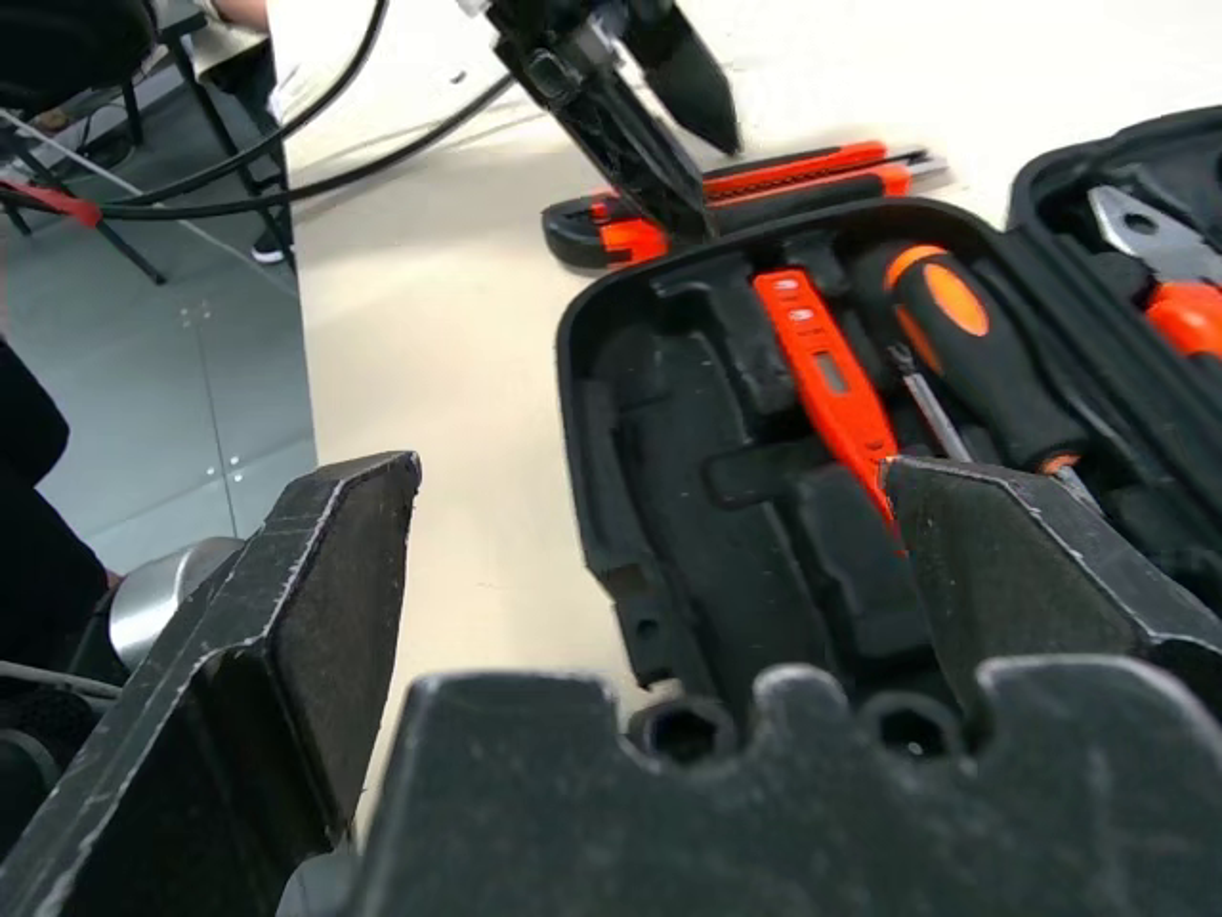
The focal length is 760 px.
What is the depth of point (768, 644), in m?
0.189
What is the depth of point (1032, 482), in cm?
7.5
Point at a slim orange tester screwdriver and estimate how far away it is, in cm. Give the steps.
Position in the image: (821, 373)
Opposite edges: (806, 409), (867, 377)
Apparent span = √((867 - 806)² + (409 - 377)²) = 69 px
Real span ≈ 2.0 cm
Distance = focal length × real span / apparent span = 760 × 2.0 / 69 = 22.0 cm
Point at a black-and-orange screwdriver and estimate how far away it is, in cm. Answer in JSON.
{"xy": [974, 344], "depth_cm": 21.2}
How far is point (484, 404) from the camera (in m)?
0.258
